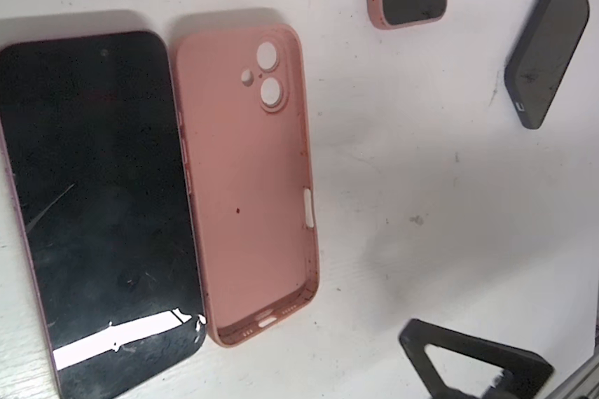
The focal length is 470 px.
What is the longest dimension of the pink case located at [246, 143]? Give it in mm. ~154 millimeters
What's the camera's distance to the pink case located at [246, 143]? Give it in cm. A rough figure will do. ~25 centimeters
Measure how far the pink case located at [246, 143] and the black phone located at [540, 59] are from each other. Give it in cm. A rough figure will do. ~33 centimeters
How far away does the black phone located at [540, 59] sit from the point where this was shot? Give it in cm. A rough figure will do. ~43 centimeters
